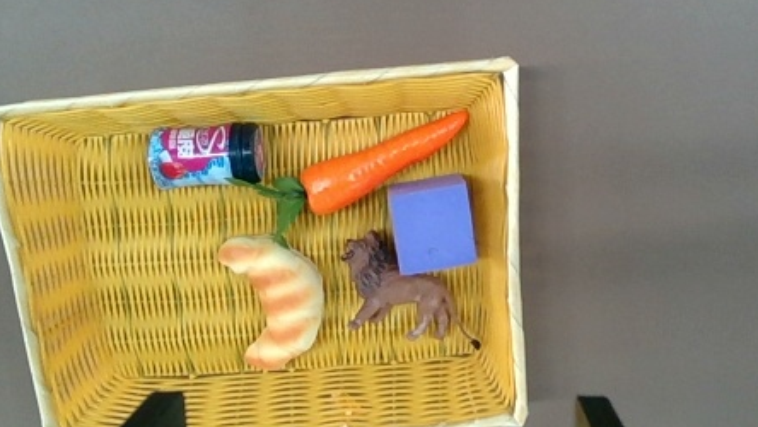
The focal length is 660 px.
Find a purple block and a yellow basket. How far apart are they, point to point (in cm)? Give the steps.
Purple block: at (429, 209), depth ≈ 49.5 cm
Yellow basket: at (132, 311), depth ≈ 56.3 cm
Difference in the image plane ≈ 27.1 cm
Depth difference = 56.3 − 49.5 = 6.8 cm
Distance = √(difference in the image plane² + depth difference²) = √(27.1² + 6.8²) = 27.9 cm
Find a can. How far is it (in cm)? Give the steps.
Location: (190, 157)
Edges: (148, 160), (264, 151)
Size in the image = √((264 − 148)² + (160 − 151)²) = 116 px
Real size ≈ 8.5 cm
Depth = focal length × real size / size in the image = 660 × 8.5 / 116 = 48.4 cm
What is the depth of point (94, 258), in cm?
55.4
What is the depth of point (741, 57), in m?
0.540
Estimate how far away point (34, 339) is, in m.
0.505
